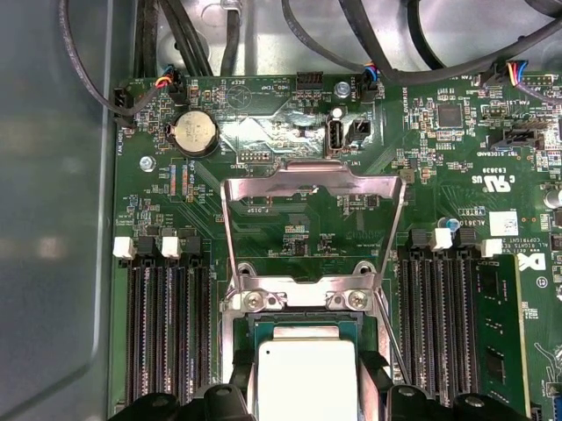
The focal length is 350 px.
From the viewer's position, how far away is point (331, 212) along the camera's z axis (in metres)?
0.164

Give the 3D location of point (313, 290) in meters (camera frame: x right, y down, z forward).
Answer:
(0.015, 0.033, 0.153)

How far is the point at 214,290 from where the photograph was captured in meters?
0.160

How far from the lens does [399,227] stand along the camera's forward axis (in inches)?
6.41

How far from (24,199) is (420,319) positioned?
6.36 inches

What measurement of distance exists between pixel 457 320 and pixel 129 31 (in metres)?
0.219

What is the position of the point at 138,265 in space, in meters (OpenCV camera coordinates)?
(-0.063, 0.022, 0.156)

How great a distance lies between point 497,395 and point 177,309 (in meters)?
0.139

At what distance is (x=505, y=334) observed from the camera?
13.4 centimetres

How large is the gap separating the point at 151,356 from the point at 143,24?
0.172m

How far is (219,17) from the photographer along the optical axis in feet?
0.632

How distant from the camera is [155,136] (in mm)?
168

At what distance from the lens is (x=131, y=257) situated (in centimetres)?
15.0

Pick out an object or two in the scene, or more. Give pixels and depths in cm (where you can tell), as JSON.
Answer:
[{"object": "cpu cover", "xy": [312, 179]}, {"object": "coin battery", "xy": [191, 133], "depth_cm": 16.4}]

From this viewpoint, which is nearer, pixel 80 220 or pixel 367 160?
pixel 80 220

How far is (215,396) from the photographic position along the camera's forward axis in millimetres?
99

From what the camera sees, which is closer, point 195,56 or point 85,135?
point 85,135
